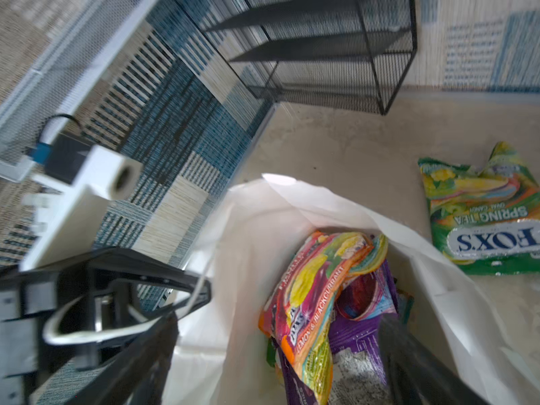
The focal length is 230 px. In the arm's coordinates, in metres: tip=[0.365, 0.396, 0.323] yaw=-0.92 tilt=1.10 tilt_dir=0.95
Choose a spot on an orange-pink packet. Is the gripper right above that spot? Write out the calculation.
Orange-pink packet: at (314, 280)
Spot straight below the gripper: (352, 338)
Offset right in the image: about -0.015 m
Offset up in the image: about 0.039 m
Image right, in the arm's axes = (cos(yaw), sin(yaw)) = (cos(-0.92), sin(-0.92)) = (0.606, -0.796)
Image up, in the arm's axes = (-sin(yaw), cos(yaw)) = (0.796, 0.606)
Move = offset right * image right + offset up * image up = -0.015 * (0.606, -0.796) + 0.039 * (0.796, 0.606) = (0.022, 0.036) m
Target = tip + move = (0.365, 0.396) + (0.022, 0.036) = (0.387, 0.432) m
Distance to move = sqrt(0.022^2 + 0.036^2) = 0.042 m
Lined up (within 0.02 m)? 0.042 >= 0.02, so no
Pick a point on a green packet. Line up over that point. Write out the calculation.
Green packet: at (496, 217)
Spot straight below the gripper: (352, 338)
Offset right in the image: about 0.166 m
Offset up in the image: about 0.120 m
Image right, in the arm's axes = (cos(yaw), sin(yaw)) = (cos(-0.92), sin(-0.92)) = (0.606, -0.796)
Image up, in the arm's axes = (-sin(yaw), cos(yaw)) = (0.796, 0.606)
Move = offset right * image right + offset up * image up = 0.166 * (0.606, -0.796) + 0.120 * (0.796, 0.606) = (0.196, -0.059) m
Target = tip + move = (0.365, 0.396) + (0.196, -0.059) = (0.561, 0.337) m
Distance to move = sqrt(0.196^2 + (-0.059)^2) = 0.205 m
Lined up to begin with (within 0.02 m)? 0.205 >= 0.02, so no
